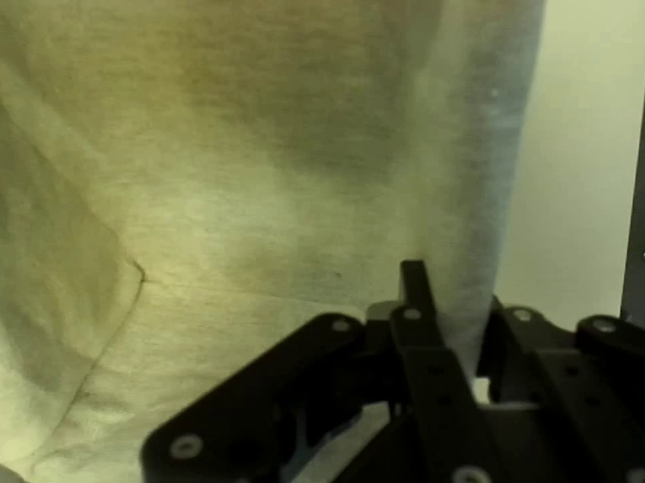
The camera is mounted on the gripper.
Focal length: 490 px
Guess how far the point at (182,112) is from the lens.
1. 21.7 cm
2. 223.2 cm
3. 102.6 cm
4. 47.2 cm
1
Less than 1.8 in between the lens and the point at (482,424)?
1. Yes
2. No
2
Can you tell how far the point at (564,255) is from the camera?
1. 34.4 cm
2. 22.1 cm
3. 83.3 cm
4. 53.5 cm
4
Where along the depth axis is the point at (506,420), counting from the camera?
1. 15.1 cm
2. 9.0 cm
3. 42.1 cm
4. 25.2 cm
2
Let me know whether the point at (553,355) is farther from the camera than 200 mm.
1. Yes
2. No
2
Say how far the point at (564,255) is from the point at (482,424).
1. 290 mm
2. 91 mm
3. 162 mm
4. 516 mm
4
